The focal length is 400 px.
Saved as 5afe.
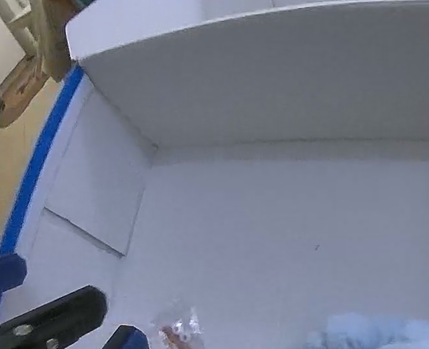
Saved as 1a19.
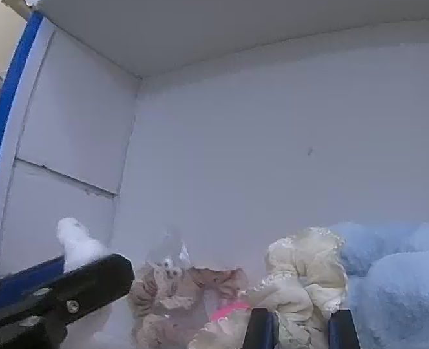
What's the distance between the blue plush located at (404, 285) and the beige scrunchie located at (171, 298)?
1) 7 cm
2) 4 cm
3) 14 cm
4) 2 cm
3)
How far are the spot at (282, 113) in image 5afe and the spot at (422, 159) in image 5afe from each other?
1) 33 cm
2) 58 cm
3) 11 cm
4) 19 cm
3)
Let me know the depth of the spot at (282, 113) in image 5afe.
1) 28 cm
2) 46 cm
1)
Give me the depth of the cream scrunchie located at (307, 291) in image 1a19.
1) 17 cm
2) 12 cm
2)
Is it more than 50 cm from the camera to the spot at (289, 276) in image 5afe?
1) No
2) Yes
1)
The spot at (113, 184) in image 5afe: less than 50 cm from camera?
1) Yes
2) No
1)
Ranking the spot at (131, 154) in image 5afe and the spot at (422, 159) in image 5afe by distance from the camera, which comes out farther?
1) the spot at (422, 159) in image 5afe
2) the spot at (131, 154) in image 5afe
2)
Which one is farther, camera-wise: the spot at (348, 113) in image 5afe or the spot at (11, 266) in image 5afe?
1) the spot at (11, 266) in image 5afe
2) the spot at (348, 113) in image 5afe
2)
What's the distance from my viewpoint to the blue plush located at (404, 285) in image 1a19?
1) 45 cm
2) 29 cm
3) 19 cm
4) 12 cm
4)
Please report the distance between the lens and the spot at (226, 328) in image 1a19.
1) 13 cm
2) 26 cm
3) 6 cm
1)
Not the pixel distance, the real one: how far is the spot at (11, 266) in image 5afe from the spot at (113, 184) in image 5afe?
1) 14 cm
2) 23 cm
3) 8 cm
1)
